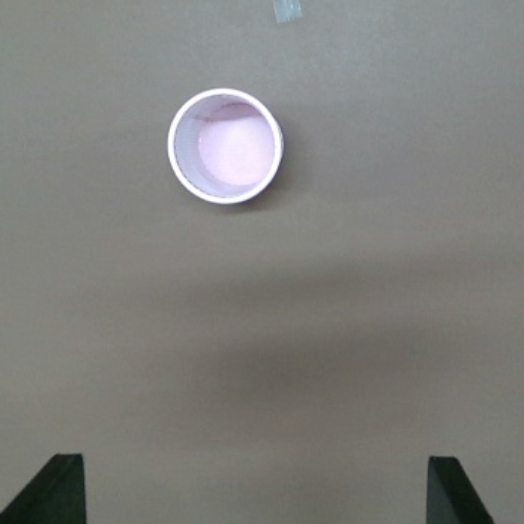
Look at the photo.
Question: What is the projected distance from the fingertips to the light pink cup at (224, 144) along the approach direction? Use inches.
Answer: Looking down the gripper's axis, the fingertips are behind the light pink cup at (224, 144) by 15.6 inches.

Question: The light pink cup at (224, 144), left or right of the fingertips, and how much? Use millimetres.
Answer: Laterally, the light pink cup at (224, 144) lies away from the gripper tips by 56 millimetres to the left.

